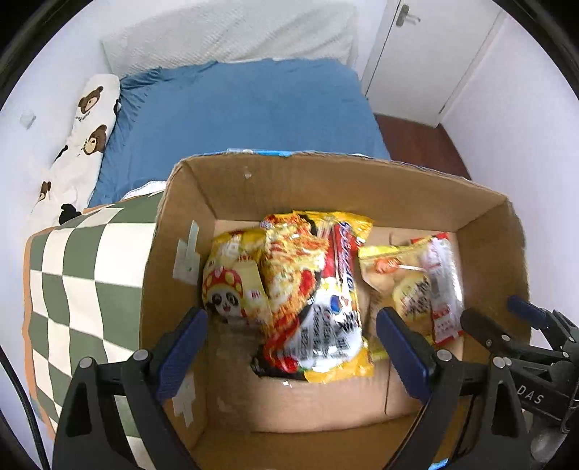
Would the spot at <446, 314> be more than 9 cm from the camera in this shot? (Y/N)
Y
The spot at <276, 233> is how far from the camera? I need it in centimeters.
18.8 cm.
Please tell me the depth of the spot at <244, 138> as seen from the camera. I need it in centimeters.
It's about 68.4 cm away.
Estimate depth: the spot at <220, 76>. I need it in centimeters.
80.6 cm.
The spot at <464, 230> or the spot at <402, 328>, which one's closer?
the spot at <402, 328>
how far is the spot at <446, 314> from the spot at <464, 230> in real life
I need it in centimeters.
Looks like 11.3 cm.
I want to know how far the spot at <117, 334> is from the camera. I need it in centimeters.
About 16.7 cm.
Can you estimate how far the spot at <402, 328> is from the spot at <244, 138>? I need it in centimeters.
I get 75.1 cm.
